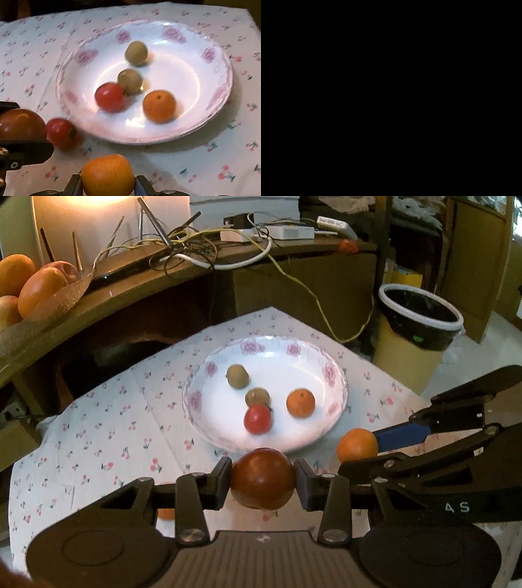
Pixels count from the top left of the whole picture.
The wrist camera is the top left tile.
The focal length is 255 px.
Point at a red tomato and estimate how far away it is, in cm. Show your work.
Position in the image: (62, 134)
Opposite edges: (51, 119), (72, 148)
Apparent size = sqrt((72 - 51)^2 + (148 - 119)^2) = 36 px
Real size: about 3.5 cm
Depth = focal length * real size / apparent size = 255 * 3.5 / 36 = 24.8 cm
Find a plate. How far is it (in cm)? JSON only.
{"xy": [221, 90], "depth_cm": 22.2}
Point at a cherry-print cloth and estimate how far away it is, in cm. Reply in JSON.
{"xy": [239, 152], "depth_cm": 20.8}
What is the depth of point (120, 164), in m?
0.139
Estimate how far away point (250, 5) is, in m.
0.346
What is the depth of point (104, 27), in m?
0.374
